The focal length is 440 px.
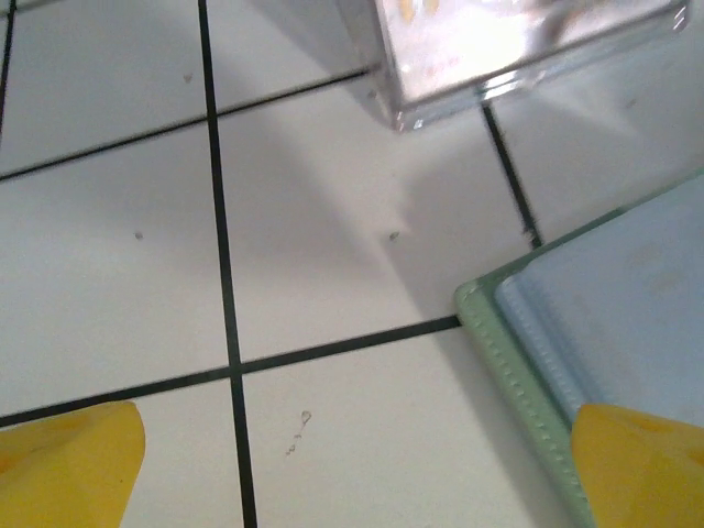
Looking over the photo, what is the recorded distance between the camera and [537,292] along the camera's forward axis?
11.8 cm

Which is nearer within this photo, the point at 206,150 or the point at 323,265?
the point at 323,265

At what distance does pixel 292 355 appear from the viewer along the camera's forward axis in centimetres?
13.5

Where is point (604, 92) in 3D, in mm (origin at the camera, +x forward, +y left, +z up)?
(144, -85, 58)

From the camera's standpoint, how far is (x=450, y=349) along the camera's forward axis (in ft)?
0.416

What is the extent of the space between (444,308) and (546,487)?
5.3cm

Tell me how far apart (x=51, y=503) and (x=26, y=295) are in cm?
12.1

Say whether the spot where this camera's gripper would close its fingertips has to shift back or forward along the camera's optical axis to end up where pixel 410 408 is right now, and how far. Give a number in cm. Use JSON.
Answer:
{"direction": "forward", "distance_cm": 3.0}

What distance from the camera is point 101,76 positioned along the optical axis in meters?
0.191

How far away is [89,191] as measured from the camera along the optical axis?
0.171m

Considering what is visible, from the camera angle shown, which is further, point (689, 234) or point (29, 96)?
point (29, 96)

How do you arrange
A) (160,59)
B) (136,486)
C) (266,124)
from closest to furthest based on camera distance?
(136,486) < (266,124) < (160,59)

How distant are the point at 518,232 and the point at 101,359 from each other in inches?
5.63

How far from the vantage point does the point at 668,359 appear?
107mm

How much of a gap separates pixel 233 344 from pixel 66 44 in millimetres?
173

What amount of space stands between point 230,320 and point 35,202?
10.3cm

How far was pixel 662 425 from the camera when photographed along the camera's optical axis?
0.079 metres

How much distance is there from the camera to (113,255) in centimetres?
15.9

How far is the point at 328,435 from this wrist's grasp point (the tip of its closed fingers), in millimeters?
35

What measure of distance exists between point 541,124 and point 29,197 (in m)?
0.198

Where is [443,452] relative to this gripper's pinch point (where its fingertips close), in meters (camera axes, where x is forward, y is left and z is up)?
(0.025, -0.024, -0.017)

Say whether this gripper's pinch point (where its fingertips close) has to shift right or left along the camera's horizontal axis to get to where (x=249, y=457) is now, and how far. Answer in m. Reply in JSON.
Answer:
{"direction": "left", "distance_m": 0.031}

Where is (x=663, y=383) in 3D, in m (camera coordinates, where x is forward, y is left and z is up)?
(0.105, -0.077, -0.029)

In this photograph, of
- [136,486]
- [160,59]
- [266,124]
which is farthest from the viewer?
[160,59]

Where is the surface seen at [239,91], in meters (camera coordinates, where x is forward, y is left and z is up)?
(0.173, 0.044, 0.070)

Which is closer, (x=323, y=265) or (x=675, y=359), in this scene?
(x=675, y=359)

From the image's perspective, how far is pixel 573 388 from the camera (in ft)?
0.358
